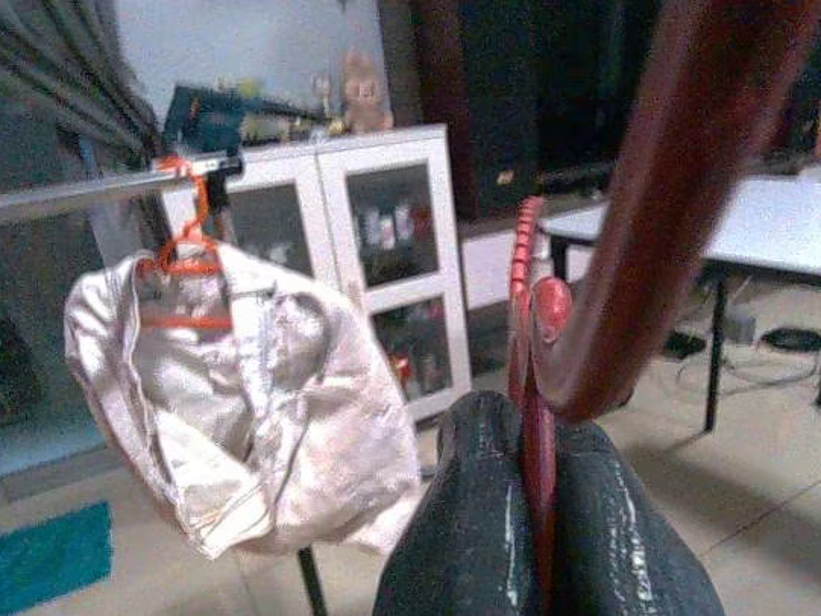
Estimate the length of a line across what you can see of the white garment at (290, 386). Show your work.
Real size ≈ 28.5 cm
Opposite edges: (130, 463), (378, 345)
Size in the image = √((378 - 130)² + (463 - 345)²) = 275 px
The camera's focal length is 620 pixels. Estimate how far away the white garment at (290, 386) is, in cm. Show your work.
Depth = focal length × real size / size in the image = 620 × 28.5 / 275 = 64.3 cm
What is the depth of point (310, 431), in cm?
68.0
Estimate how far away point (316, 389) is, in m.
0.671
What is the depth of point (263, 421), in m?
0.643
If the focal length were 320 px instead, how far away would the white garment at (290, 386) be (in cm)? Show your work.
Depth = focal length × real size / size in the image = 320 × 28.5 / 275 = 33.2 cm
